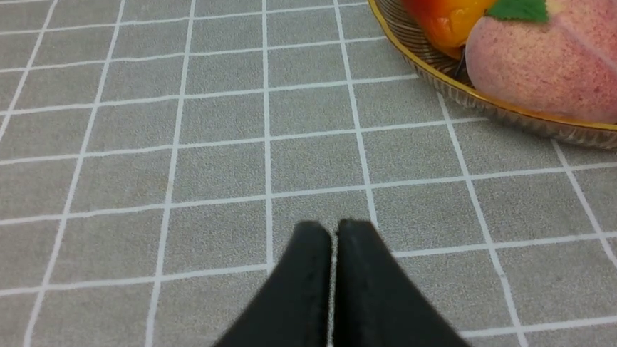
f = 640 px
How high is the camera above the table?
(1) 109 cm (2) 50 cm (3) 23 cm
(3) 23 cm
